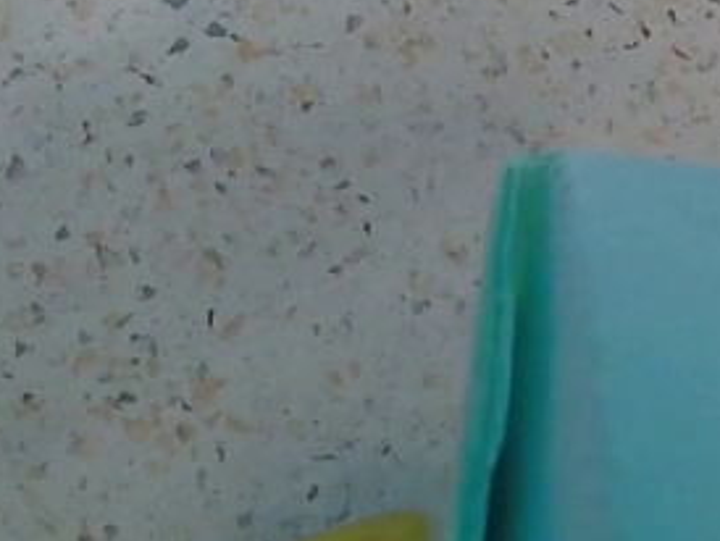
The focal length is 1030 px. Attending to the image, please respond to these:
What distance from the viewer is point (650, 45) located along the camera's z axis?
0.576 ft

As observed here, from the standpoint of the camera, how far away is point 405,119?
0.550 ft

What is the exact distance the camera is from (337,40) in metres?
0.171

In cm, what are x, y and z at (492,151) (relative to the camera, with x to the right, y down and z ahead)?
(2.2, -2.0, 16.7)

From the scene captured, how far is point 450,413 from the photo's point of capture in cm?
15.4

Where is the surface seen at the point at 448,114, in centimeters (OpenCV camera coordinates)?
(1.5, -2.6, 16.9)

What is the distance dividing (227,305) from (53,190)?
3.2cm

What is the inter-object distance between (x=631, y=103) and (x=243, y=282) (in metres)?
0.073

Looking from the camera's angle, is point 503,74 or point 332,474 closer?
point 332,474

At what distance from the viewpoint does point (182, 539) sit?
0.147m

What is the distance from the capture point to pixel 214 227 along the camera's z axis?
0.160 m

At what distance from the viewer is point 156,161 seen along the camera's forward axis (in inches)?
6.39

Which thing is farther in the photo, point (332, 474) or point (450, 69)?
point (450, 69)

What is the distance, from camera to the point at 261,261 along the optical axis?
0.159 metres

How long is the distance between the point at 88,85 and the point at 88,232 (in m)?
0.025

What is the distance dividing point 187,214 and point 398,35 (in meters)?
0.047

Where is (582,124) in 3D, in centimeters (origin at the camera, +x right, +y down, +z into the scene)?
(3.8, -2.5, 17.0)

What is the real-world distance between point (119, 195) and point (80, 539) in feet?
0.165

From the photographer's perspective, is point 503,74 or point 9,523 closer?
point 9,523

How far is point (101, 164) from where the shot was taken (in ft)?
0.530
